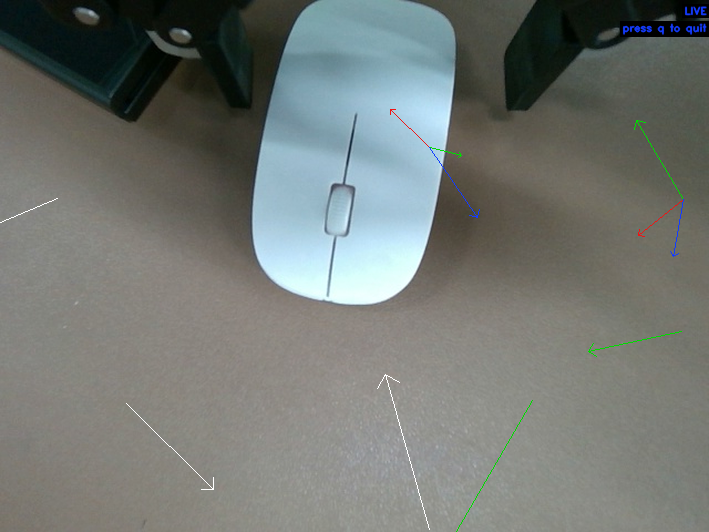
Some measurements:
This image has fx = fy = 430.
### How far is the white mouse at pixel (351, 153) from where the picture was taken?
~13.9cm

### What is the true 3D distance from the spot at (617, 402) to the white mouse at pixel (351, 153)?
~11.8cm

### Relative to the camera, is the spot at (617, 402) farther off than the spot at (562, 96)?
No

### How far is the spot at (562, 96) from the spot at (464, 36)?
~4.4cm

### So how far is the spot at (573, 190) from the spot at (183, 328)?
~14.5cm

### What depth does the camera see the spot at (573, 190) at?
~15.1cm

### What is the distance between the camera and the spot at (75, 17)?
~9.3cm

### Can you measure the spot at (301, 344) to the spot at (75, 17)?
~10.5cm

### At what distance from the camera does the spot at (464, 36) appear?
~16.5cm

